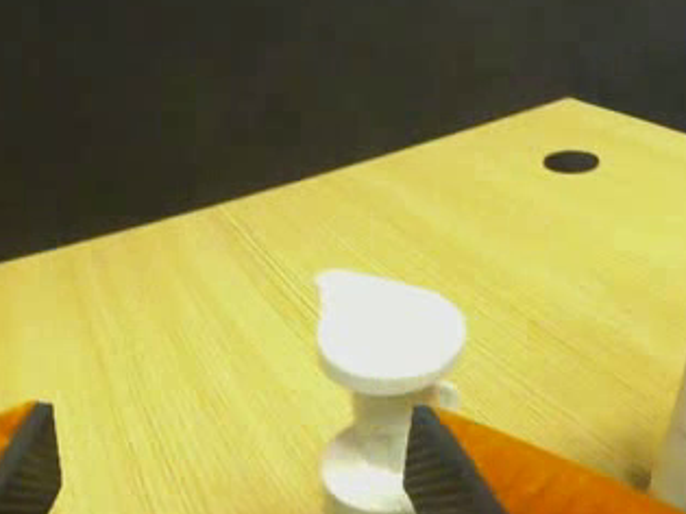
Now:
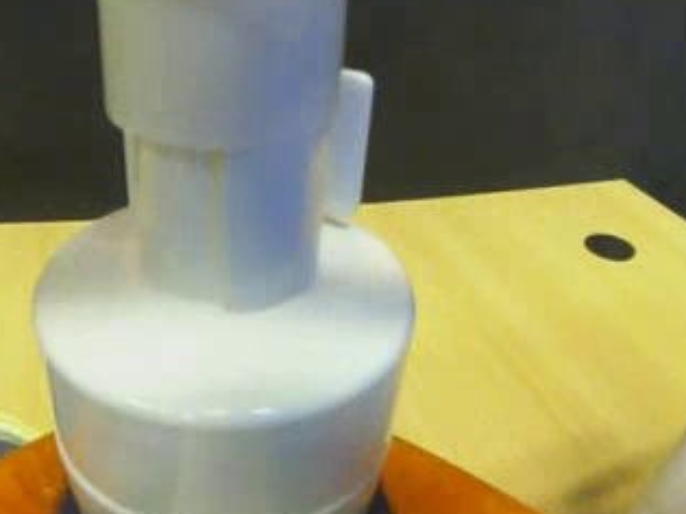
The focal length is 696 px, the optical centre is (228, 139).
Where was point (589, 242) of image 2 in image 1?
[548, 163]
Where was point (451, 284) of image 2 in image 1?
[418, 235]
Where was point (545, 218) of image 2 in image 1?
[497, 151]
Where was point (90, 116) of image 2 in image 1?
out of view
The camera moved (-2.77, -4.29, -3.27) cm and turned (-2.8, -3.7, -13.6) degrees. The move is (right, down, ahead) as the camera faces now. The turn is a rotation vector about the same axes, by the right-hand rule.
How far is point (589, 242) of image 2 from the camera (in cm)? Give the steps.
Same point in image 1: (548, 163)
Lens distortion: too large to triangulate
Depth ≈ 59.7 cm
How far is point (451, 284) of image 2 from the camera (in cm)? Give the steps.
Same point in image 1: (418, 235)
Lens distortion: too large to triangulate
Depth ≈ 53.4 cm
